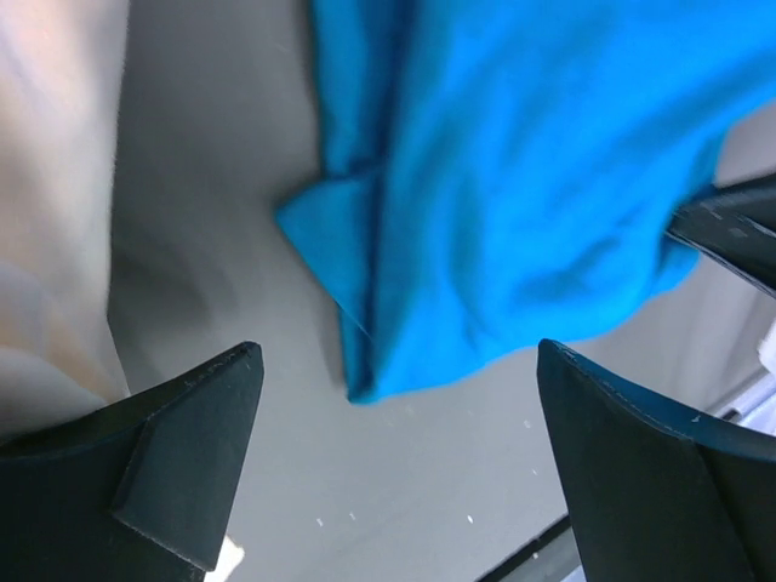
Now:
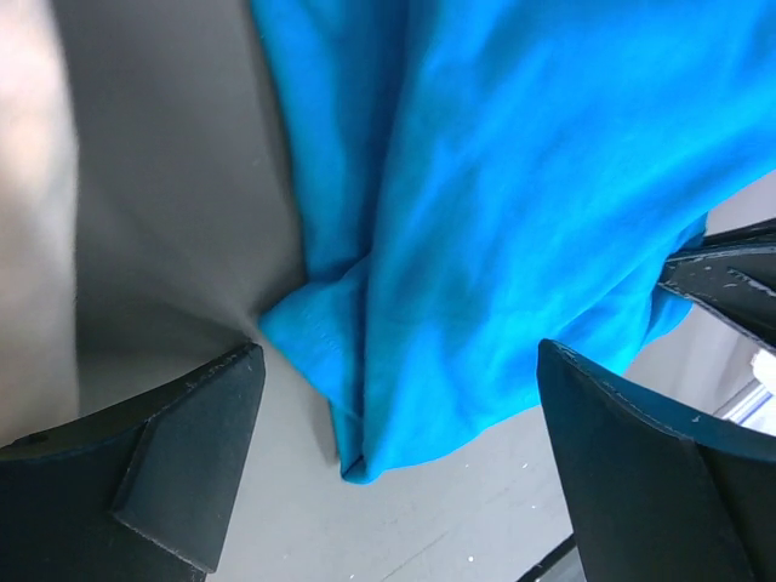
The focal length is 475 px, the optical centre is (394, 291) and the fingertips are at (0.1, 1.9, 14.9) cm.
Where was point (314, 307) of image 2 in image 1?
[329, 206]
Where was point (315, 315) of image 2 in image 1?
[330, 215]
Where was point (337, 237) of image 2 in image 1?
[354, 131]
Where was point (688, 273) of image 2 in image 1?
[698, 223]
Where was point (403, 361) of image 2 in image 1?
[412, 277]
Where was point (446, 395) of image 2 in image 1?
[454, 316]
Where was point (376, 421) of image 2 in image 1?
[385, 335]
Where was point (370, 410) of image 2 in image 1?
[379, 323]
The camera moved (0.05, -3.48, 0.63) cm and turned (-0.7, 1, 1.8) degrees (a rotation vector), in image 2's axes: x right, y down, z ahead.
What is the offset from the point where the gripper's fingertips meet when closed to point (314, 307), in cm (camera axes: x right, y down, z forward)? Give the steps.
In image 1: (329, 206)
Lens distortion: small
Corrected for the turn = (329, 206) rotated by (0.7, -1, -1.8) degrees = (318, 202)
Parallax in y = 202 - 307 = -105 px
Pixels from centre = 202 - 291 = -89 px
Depth = (focal length * move down - pixels from centre * move ahead) / parallax = (475 * (-3.48) - (-89) * 0.63) / (-105) = (-1653 - (-56.07)) / (-105) = -1596.93 / (-105) = 15.2 cm
Right of the camera = (x - centre x) * depth / focal length = (314 - 394) * 15.2 / 475 = -2.6 cm
Down from the camera = (y - centre y) * depth / focal length = (307 - 291) * 15.2 / 475 = 0.5 cm
From the fingertips = (right, down, depth) - fingertips = (-2.6, 0.5, 15.2) - (0.1, 1.9, 14.9) = (-2.7, -1.4, 0.3) cm
Between the fingers? maybe
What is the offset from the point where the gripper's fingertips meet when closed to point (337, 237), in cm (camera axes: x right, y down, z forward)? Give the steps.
In image 1: (354, 131)
Lens distortion: small
Corrected for the turn = (354, 131) rotated by (0.7, -1, -1.8) degrees = (340, 126)
Parallax in y = 126 - 237 = -111 px
Pixels from centre = 126 - 291 = -165 px
Depth = (focal length * move down - pixels from centre * move ahead) / parallax = (475 * (-3.48) - (-165) * 0.63) / (-111) = (-1653 - (-103.95)) / (-111) = -1549.05 / (-111) = 14.0 cm
Right of the camera = (x - centre x) * depth / focal length = (337 - 394) * 14.0 / 475 = -1.7 cm
Down from the camera = (y - centre y) * depth / focal length = (237 - 291) * 14.0 / 475 = -1.6 cm
From the fingertips = (right, down, depth) - fingertips = (-1.7, -1.6, 14.0) - (0.1, 1.9, 14.9) = (-1.8, -3.5, -0.9) cm
Between the fingers? no
